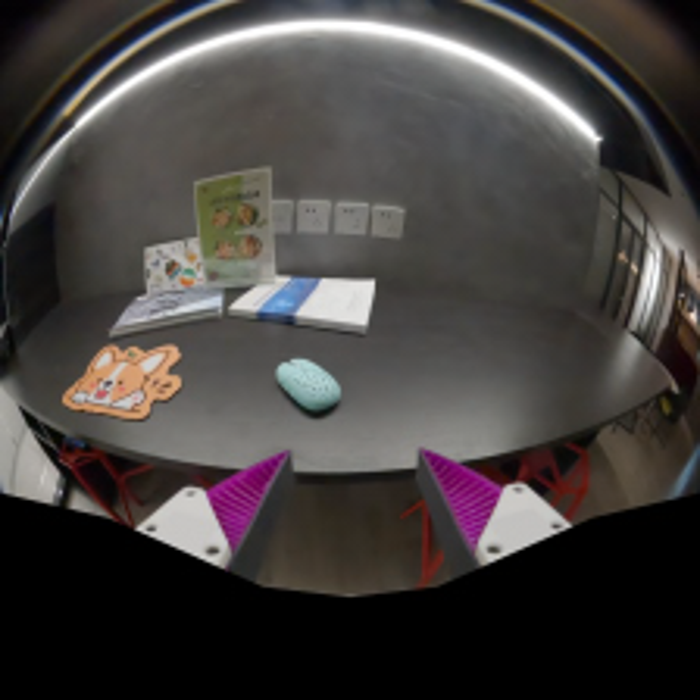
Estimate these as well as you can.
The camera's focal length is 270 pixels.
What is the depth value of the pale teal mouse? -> 0.340 m
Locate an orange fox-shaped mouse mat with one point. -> (126, 382)
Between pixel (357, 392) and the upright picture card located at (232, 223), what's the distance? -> 0.530 m
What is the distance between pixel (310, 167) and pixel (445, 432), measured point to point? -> 0.687 m
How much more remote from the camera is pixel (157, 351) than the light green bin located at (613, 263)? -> Not in frame
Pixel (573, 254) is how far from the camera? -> 0.749 m
